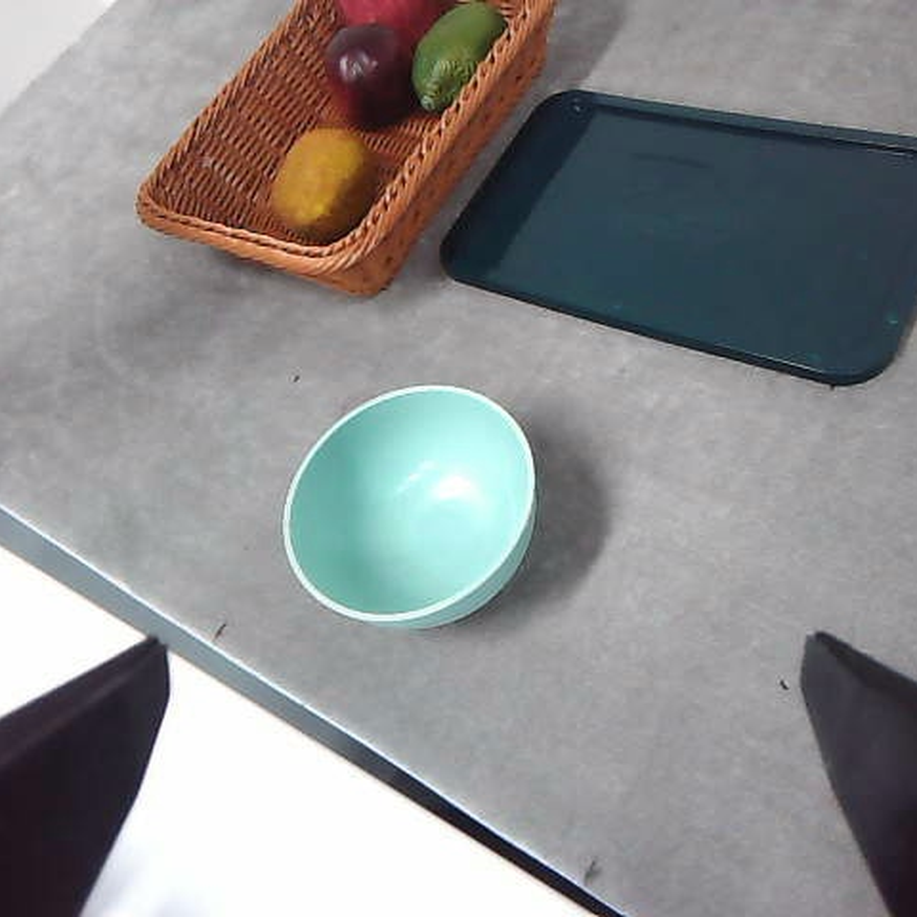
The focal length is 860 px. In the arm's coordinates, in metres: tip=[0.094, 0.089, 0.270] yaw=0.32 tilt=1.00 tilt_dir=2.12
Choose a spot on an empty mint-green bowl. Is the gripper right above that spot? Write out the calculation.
Empty mint-green bowl: pixel (409, 505)
Spot straight below the gripper: (708, 898)
Error right in the image ≈ -0.124 m
Error up in the image ≈ 0.181 m
Image right, in the arm's axes = (cos(yaw), sin(yaw)) = (cos(0.32), sin(0.32)) = (0.949, 0.315)
Image up, in the arm's axes = (-sin(yaw), cos(yaw)) = (-0.315, 0.949)
Move = error right × image right + error up × image up = -0.124 × (0.949, 0.315) + 0.181 × (-0.315, 0.949) = (-0.175, 0.133) m
New position = tip + move = (0.094, 0.089) + (-0.175, 0.133) = (-0.081, 0.222) m
Length of the move = √((-0.175)² + 0.133²) = 0.220 m
Lined up (within 0.02 m)? 0.220 ≥ 0.02, so no
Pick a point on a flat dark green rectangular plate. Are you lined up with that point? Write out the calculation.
Flat dark green rectangular plate: pixel (709, 230)
Spot straight below the gripper: (708, 898)
Error right in the image ≈ 0.046 m
Error up in the image ≈ 0.332 m
Image right, in the arm's axes = (cos(yaw), sin(yaw)) = (cos(0.32), sin(0.32)) = (0.949, 0.315)
Image up, in the arm's axes = (-sin(yaw), cos(yaw)) = (-0.315, 0.949)
Move = error right × image right + error up × image up = 0.046 × (0.949, 0.315) + 0.332 × (-0.315, 0.949) = (-0.061, 0.330) m
New position = tip + move = (0.094, 0.089) + (-0.061, 0.330) = (0.033, 0.419) m
Length of the move = √((-0.061)² + 0.330²) = 0.336 m
Lined up (within 0.02 m)? 0.336 ≥ 0.02, so no
